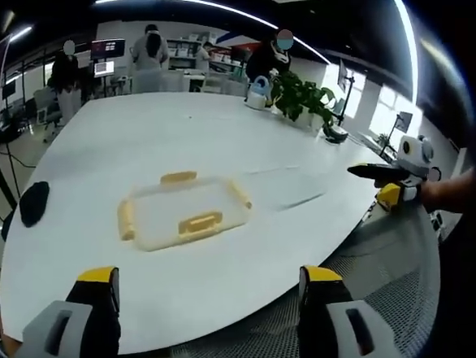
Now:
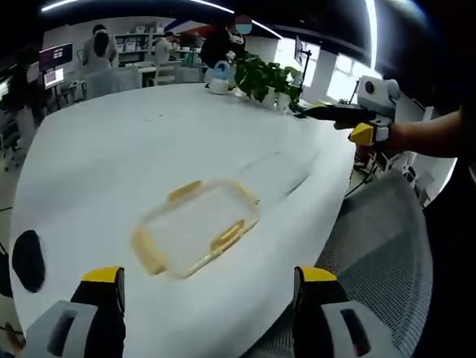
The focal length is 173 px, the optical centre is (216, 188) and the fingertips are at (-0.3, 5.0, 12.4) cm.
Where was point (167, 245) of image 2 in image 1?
[145, 219]
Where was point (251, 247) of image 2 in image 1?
[227, 244]
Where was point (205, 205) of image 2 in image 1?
[195, 196]
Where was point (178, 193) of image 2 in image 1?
[170, 178]
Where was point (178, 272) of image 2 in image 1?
[143, 244]
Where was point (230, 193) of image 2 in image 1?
[224, 191]
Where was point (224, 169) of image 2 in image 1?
[228, 170]
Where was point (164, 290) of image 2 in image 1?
[126, 256]
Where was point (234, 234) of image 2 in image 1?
[208, 225]
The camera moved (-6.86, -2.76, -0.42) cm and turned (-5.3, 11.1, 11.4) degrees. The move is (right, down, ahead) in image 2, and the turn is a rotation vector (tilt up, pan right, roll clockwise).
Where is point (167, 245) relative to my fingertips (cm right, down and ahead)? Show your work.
Same point in image 1: (145, 219)
Lens distortion: small
Without the rotation = (145, 219) rotated by (5.3, -11.1, -11.4) degrees = (111, 223)
Shift in x = 111 - 167 = -56 px
Pixels from centre = 111 - 216 = -105 px
Depth = (focal length · move right - pixels from centre · move ahead) / shift = (173 · (-6.86) - (-105) · (-0.42)) / (-56) = (-1186.78 - 44.1) / (-56) = -1230.88 / (-56) = 22.0 cm
Right of the camera ≈ -6.7 cm
Down from the camera ≈ 7.7 cm
Offset = (right, down, depth) - fingertips = (-6.7, 7.7, 22.0) - (-0.3, 5.0, 12.4) = (-6.4, 2.7, 9.6) cm
Would the fingertips close on that exact spot? no
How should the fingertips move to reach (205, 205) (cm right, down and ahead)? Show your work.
Same point in image 1: (195, 196)
Lens distortion: small
Without the rotation = (195, 196) rotated by (5.3, -11.1, -11.4) degrees = (160, 188)
Shift in x = 160 - 205 = -45 px
Pixels from centre = 160 - 216 = -56 px
Depth = (focal length · move right - pixels from centre · move ahead) / shift = (173 · (-6.86) - (-56) · (-0.42)) / (-45) = (-1186.78 - 23.52) / (-45) = -1210.3 / (-45) = 26.9 cm
Right of the camera = (x - centre x) · depth / focal length = (205 - 216) · 26.9 / 173 = -1.7 cm
Down from the camera = (y - centre y) · depth / focal length = (205 - 188) · 26.9 / 173 = 2.6 cm
Offset = (right, down, depth) - fingertips = (-1.7, 2.6, 26.9) - (-0.3, 5.0, 12.4) = (-1.4, -2.4, 14.5) cm
Would the fingertips close on that exact spot? no
